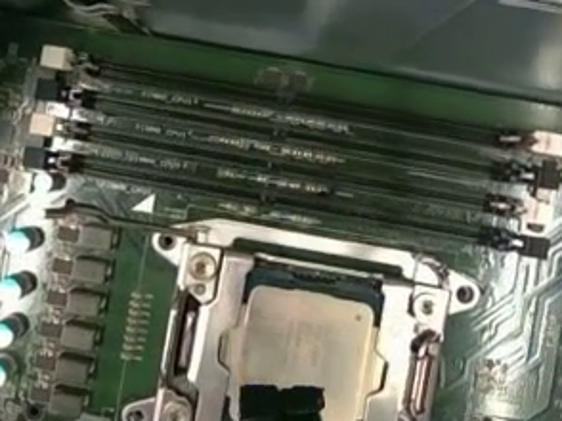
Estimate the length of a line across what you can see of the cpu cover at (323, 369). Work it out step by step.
Real size ≈ 8.4 cm
Edges: (166, 343), (437, 388)
Size in pixels = √((437 - 166)² + (388 - 343)²) = 275 px
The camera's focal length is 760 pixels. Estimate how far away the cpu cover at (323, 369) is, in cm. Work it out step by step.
Distance = focal length · real size / size in pixels = 760 · 8.4 / 275 = 23.2 cm
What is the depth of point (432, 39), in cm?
18.4
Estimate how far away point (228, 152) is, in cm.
23.7
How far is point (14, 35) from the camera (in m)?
0.241
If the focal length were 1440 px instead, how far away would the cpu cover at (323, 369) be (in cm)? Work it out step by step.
Distance = focal length · real size / size in pixels = 1440 · 8.4 / 275 = 44.0 cm
